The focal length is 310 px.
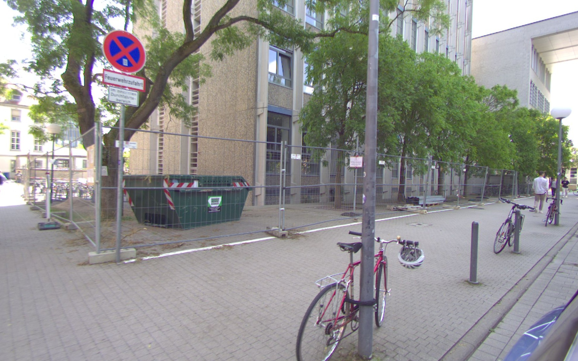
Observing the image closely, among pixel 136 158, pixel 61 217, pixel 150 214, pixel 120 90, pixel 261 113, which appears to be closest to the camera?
pixel 120 90

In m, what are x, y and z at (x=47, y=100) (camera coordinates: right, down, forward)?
(-10.87, -3.46, 13.87)

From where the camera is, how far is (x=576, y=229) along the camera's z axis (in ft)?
31.8

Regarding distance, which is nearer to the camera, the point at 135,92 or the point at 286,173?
the point at 135,92

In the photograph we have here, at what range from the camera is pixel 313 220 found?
8777 mm

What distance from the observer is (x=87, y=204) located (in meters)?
14.2

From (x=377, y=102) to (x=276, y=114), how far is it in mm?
16396

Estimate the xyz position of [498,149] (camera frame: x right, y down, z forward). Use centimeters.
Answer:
(1213, -171, 1845)

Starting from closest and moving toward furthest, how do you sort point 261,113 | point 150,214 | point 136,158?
point 150,214
point 261,113
point 136,158

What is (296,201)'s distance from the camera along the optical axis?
60.5 ft

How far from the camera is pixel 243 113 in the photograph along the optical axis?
17.4 m

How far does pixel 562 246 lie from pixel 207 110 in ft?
59.9

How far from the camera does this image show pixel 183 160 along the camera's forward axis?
21.7m

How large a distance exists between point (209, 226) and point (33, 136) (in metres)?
14.6

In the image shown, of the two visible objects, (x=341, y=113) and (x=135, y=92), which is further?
(x=341, y=113)

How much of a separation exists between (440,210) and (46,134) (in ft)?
65.1

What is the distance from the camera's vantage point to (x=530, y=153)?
25241 millimetres

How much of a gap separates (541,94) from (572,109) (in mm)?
40550

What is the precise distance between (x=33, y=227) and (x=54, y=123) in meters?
12.6

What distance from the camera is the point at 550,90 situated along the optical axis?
150 feet

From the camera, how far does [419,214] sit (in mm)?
11168

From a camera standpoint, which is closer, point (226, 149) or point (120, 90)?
point (120, 90)

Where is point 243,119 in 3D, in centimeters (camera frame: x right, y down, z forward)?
(-255, -323, 1733)
